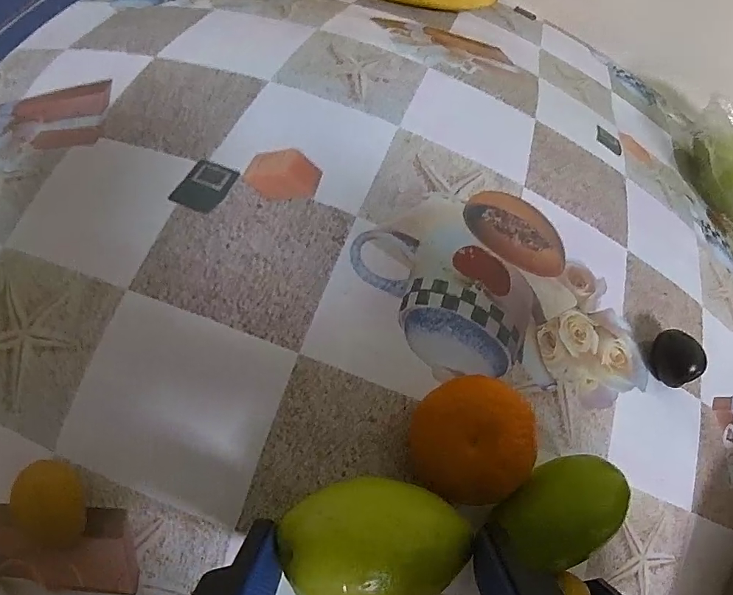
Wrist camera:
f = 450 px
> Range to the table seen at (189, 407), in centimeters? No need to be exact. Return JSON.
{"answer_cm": 13}
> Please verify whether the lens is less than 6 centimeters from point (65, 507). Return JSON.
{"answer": false}
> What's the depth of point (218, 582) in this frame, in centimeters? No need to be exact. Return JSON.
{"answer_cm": 8}
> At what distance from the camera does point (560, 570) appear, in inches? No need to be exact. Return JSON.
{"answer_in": 5}
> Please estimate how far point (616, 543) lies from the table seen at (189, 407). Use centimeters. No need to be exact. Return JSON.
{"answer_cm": 17}
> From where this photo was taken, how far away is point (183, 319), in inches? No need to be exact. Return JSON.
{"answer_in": 6}
